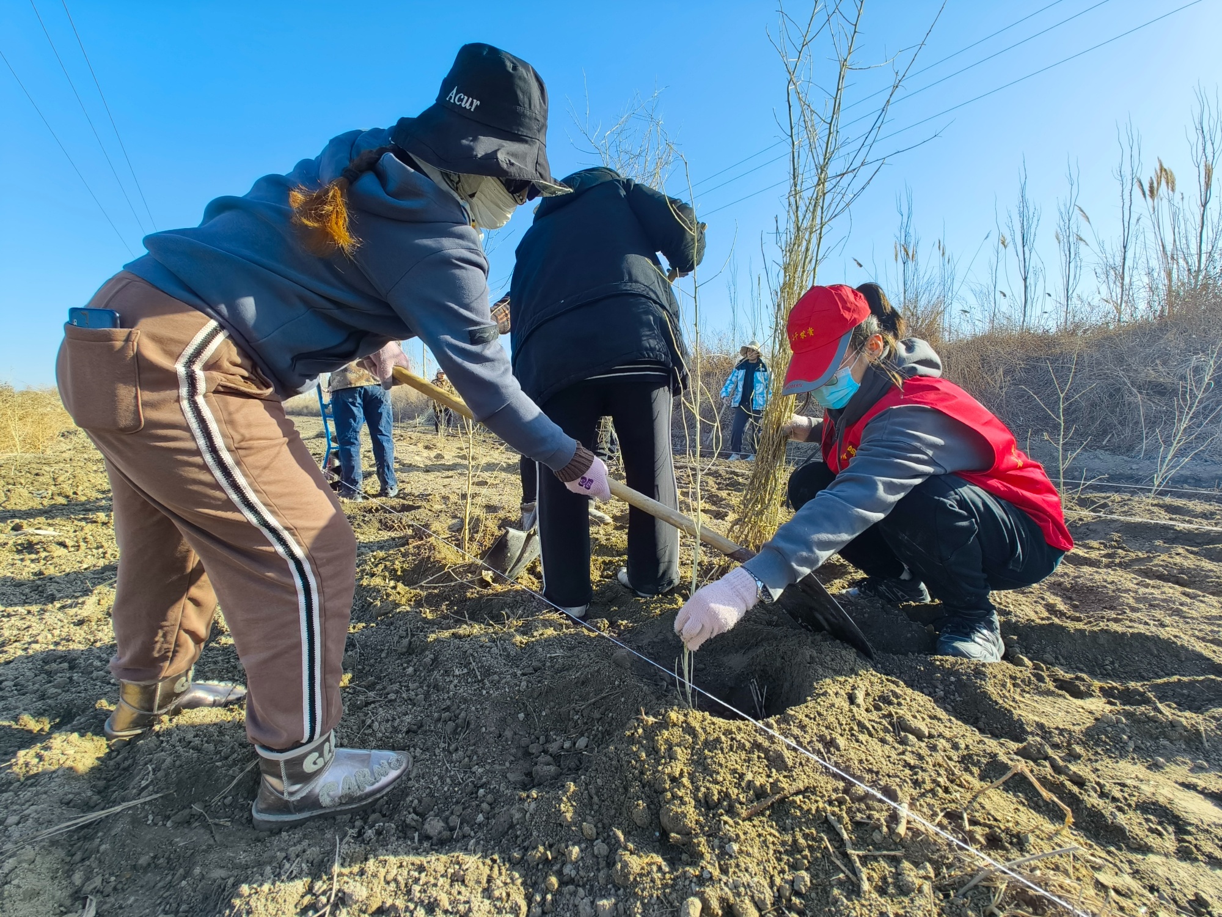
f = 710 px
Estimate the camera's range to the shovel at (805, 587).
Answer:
Approximately 5.3 ft.
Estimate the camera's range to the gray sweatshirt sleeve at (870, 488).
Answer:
Approximately 4.5 ft.
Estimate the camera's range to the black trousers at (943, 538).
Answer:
Approximately 5.1 ft.
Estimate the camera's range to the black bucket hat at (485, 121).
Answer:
Approximately 3.8 ft.
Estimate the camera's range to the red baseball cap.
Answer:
Approximately 5.1 ft.
